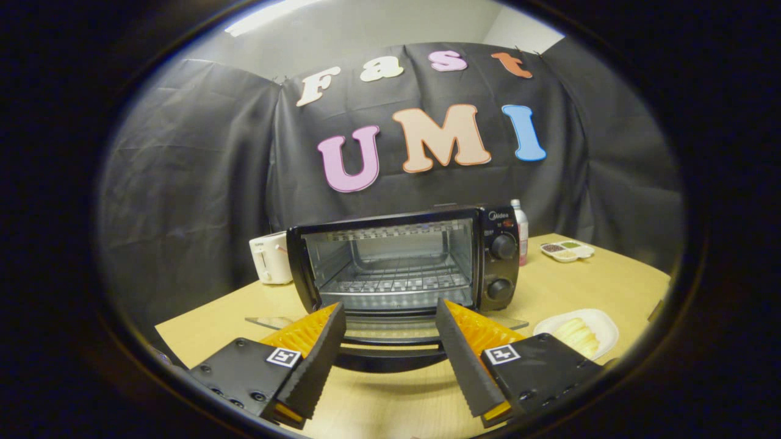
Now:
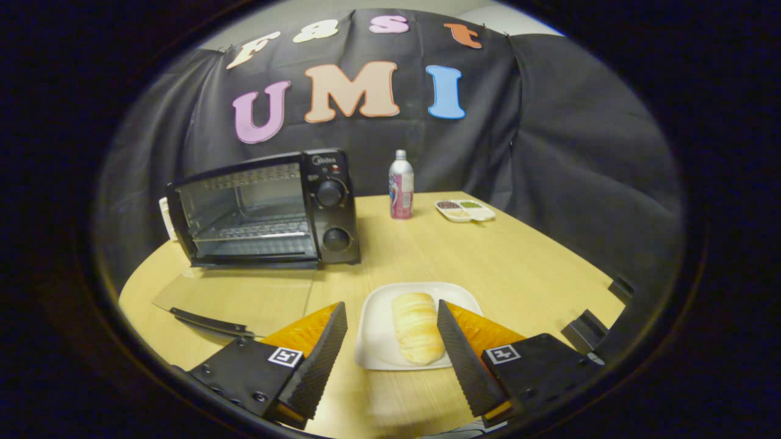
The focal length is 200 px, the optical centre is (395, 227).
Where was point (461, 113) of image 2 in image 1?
[543, 154]
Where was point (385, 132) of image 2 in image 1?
[481, 180]
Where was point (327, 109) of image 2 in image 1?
[424, 158]
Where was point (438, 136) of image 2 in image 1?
[527, 179]
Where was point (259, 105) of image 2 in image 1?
[348, 151]
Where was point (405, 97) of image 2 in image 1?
[491, 141]
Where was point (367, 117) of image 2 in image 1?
[462, 166]
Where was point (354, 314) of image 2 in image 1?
hidden
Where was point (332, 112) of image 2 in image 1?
[429, 161]
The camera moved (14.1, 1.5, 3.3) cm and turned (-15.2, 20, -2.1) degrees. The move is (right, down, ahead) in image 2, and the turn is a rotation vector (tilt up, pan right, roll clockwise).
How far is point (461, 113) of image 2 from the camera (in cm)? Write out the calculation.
Match in image 1: (543, 154)
Lens distortion: too large to triangulate
Depth by eye ≈ 65.2 cm
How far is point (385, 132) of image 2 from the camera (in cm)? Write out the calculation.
Match in image 1: (481, 180)
Lens distortion: too large to triangulate
Depth by eye ≈ 66.6 cm
